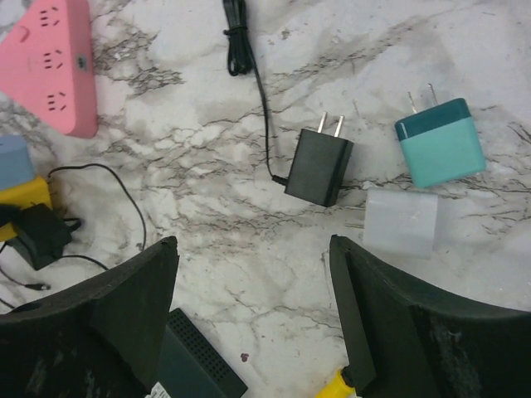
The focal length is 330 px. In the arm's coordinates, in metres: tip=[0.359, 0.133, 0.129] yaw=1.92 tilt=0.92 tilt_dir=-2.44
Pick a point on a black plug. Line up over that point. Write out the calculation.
Black plug: at (321, 157)
Going straight down, the gripper lands at: (323, 222)
Offset right in the picture ≈ 0.006 m
Offset up in the picture ≈ 0.047 m
Picture right, in the arm's axes = (cos(yaw), sin(yaw)) = (cos(1.92), sin(1.92)) = (-0.342, 0.940)
Picture up, in the arm's axes = (-sin(yaw), cos(yaw)) = (-0.940, -0.342)
Move = offset right × picture right + offset up × picture up = 0.006 × (-0.342, 0.940) + 0.047 × (-0.940, -0.342) = (-0.046, -0.010) m
New position = tip + move = (0.359, 0.133) + (-0.046, -0.010) = (0.313, 0.123) m
Distance to move = √((-0.046)² + (-0.010)²) = 0.047 m
Lined up before moving (within 0.02 m)? 0.047 ≥ 0.02, so no
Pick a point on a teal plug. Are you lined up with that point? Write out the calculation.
Teal plug: at (440, 141)
Going straight down, the gripper lands at: (323, 222)
Offset right in the picture ≈ 0.080 m
Offset up in the picture ≈ 0.052 m
Picture right, in the arm's axes = (cos(yaw), sin(yaw)) = (cos(1.92), sin(1.92)) = (-0.342, 0.940)
Picture up, in the arm's axes = (-sin(yaw), cos(yaw)) = (-0.940, -0.342)
Move = offset right × picture right + offset up × picture up = 0.080 × (-0.342, 0.940) + 0.052 × (-0.940, -0.342) = (-0.076, 0.057) m
New position = tip + move = (0.359, 0.133) + (-0.076, 0.057) = (0.283, 0.190) m
Distance to move = √((-0.076)² + 0.057²) = 0.095 m
Lined up (within 0.02 m)? 0.095 ≥ 0.02, so no
